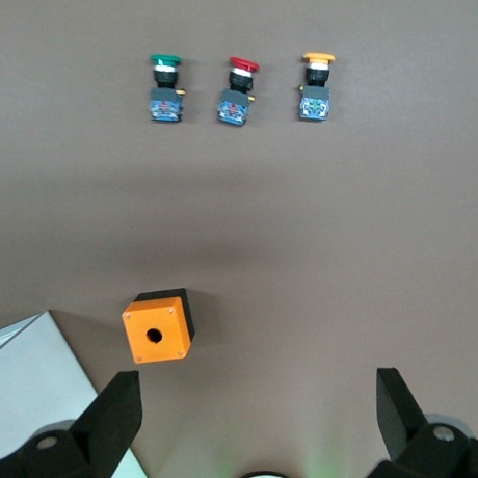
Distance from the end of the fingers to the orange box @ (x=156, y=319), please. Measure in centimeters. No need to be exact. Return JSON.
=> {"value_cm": 41}
